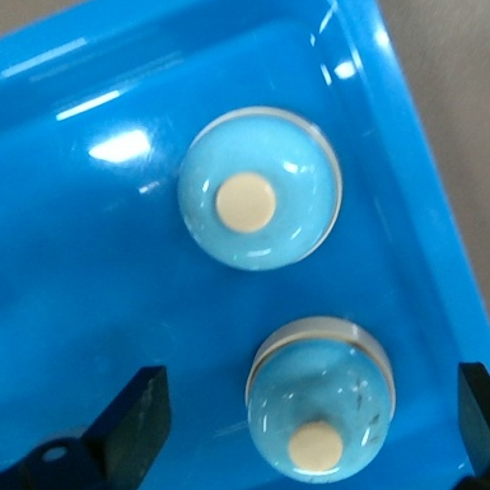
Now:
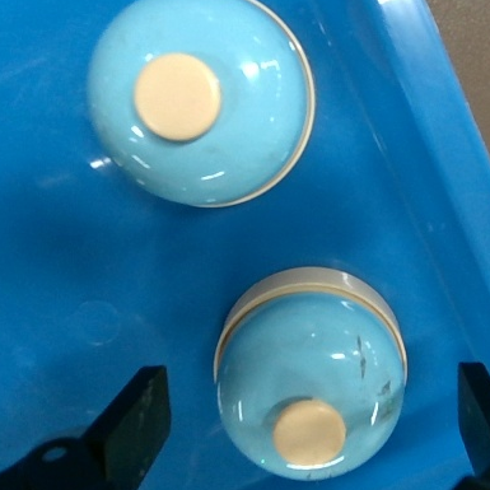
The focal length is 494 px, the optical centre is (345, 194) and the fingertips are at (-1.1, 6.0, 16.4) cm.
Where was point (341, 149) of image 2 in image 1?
[359, 230]
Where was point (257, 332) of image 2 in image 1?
[283, 365]
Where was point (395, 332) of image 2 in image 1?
[387, 373]
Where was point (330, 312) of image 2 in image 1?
[338, 356]
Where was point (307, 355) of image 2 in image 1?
[318, 388]
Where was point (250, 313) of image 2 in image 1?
[278, 350]
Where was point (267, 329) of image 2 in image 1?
[291, 364]
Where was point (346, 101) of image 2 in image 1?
[366, 194]
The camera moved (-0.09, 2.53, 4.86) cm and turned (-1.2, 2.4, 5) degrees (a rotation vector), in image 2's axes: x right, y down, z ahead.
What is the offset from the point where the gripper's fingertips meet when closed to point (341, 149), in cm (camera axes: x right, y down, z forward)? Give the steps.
In image 1: (359, 230)
Lens distortion: small
Without the rotation = (359, 230) rotated by (1.2, -2.4, -5) degrees = (341, 219)
Parallax in y = 219 - 149 = 70 px
Pixels from centre = 219 - 194 = 25 px
Depth = (focal length * move down - pixels from centre * move ahead) / parallax = (494 * 2.53 - 25 * 4.86) / 70 = (1249.82 - 121.5) / 70 = 1128.32 / 70 = 16.1 cm
Right of the camera = (x - centre x) * depth / focal length = (341 - 345) * 16.1 / 494 = -0.1 cm
Down from the camera = (y - centre y) * depth / focal length = (149 - 194) * 16.1 / 494 = -1.5 cm
Offset = (right, down, depth) - fingertips = (-0.1, -1.5, 16.1) - (-1.1, 6.0, 16.4) = (1.0, -7.5, -0.3) cm
Is that point where the fingertips would close? no
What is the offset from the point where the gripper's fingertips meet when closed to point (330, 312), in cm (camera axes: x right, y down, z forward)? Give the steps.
In image 1: (338, 356)
Lens distortion: small
Without the rotation = (338, 356) rotated by (1.2, -2.4, -5) degrees = (331, 346)
Parallax in y = 346 - 312 = 34 px
Pixels from centre = 346 - 194 = 152 px
Depth = (focal length * move down - pixels from centre * move ahead) / parallax = (494 * 2.53 - 152 * 4.86) / 34 = (1249.82 - 738.72) / 34 = 511.1 / 34 = 15.0 cm
Right of the camera = (x - centre x) * depth / focal length = (330 - 345) * 15.0 / 494 = -0.5 cm
Down from the camera = (y - centre y) * depth / focal length = (312 - 194) * 15.0 / 494 = 3.6 cm
Offset = (right, down, depth) - fingertips = (-0.5, 3.6, 15.0) - (-1.1, 6.0, 16.4) = (0.6, -2.4, -1.4) cm
Is that point where the fingertips would close? no
